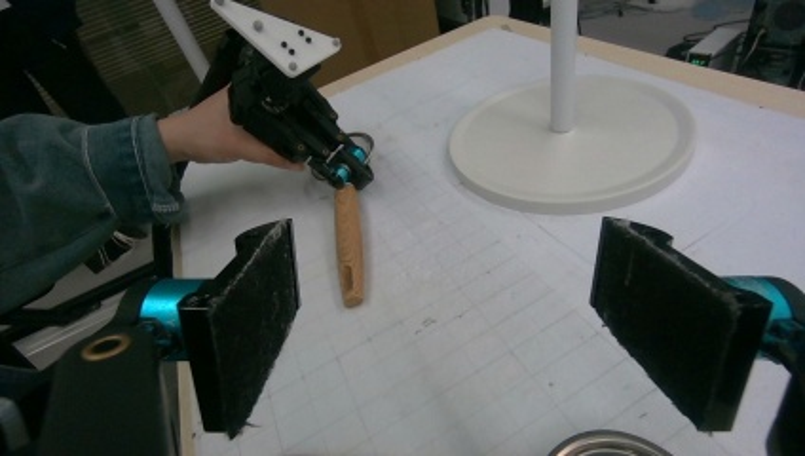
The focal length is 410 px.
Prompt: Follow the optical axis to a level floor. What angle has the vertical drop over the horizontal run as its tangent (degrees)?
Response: 41

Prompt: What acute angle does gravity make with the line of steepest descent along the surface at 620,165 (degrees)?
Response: 90

